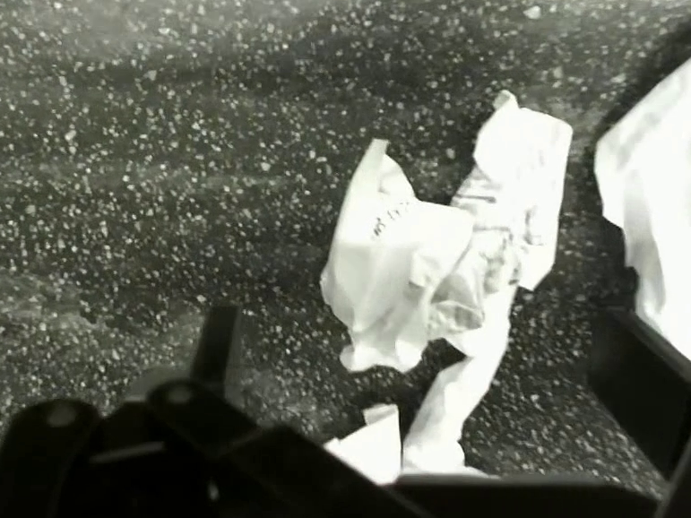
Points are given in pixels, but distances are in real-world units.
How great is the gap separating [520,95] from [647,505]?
7.50 inches

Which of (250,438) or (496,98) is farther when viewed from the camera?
(496,98)

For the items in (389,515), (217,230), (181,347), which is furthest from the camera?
(181,347)

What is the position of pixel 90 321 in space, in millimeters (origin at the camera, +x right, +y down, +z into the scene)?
(-118, 29, 297)

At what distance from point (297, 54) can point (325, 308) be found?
11.1 cm

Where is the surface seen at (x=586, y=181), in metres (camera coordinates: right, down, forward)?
(0.096, -0.031, 0.271)

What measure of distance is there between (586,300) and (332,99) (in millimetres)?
139

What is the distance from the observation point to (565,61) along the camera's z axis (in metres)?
0.25

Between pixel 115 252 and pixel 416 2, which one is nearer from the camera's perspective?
pixel 416 2

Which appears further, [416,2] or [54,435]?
[416,2]

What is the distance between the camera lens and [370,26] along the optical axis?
0.25 m

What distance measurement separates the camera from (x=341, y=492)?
0.282 ft

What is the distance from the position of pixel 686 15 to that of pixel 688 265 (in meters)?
0.09

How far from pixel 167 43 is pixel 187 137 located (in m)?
0.04

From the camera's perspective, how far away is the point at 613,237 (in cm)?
28.1

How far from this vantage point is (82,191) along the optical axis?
0.895ft

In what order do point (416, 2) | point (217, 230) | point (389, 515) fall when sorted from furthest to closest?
point (217, 230), point (416, 2), point (389, 515)

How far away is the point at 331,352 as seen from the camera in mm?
302

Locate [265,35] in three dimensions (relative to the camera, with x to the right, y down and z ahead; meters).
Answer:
(-0.031, -0.086, 0.248)

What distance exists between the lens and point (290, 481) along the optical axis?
87 millimetres

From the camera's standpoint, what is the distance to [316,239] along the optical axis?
281mm

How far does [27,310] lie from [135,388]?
0.06 m

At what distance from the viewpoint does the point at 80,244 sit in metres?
0.28
